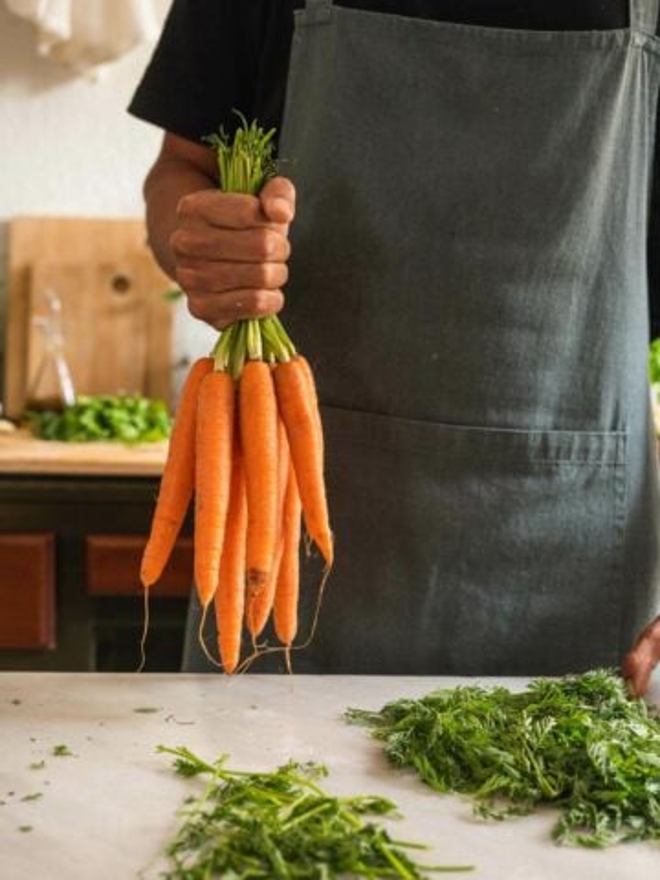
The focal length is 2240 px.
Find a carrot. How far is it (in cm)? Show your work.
Location: (211, 479)
Edges: (204, 607), (219, 373)
Span in the image = √((219 - 204)² + (607 - 373)²) = 234 px
Actual span ≈ 16.4 cm
Depth = focal length × actual span / span in the image = 2240 × 16.4 / 234 = 157.0 cm
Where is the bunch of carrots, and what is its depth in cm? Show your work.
Location: (246, 461)
Edges: (235, 670), (252, 125)
Span in the image = √((252 - 235)² + (670 - 125)²) = 545 px
Actual span ≈ 38.3 cm
Depth = focal length × actual span / span in the image = 2240 × 38.3 / 545 = 157.4 cm
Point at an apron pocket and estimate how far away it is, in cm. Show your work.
Location: (472, 547)
Edges: (340, 547), (622, 550)
Span in the image = √((622 - 340)² + (550 - 547)²) = 282 px
Actual span ≈ 21.9 cm
Depth = focal length × actual span / span in the image = 2240 × 21.9 / 282 = 174.0 cm
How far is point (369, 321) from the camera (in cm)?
174.1
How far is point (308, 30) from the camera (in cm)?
176.9
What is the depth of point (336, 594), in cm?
173.8
